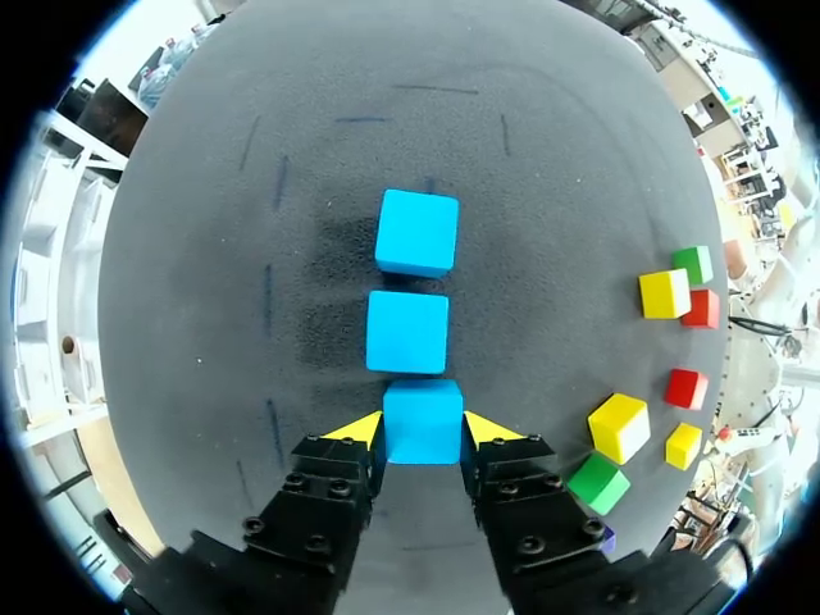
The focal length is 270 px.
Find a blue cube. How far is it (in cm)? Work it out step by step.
Location: (417, 223)
Edge pixels: (378, 229), (455, 239)
Size in pixels = √((455 - 378)² + (239 - 229)²) = 78 px
Actual size ≈ 3.0 cm
Distance = focal length · actual size / size in pixels = 270 · 3.0 / 78 = 10.4 cm
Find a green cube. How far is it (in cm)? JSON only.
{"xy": [598, 483], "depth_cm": 11.7}
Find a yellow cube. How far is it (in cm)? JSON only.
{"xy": [619, 423], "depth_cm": 11.5}
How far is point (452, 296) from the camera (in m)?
0.132
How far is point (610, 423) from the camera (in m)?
0.120
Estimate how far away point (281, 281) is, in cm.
12.3
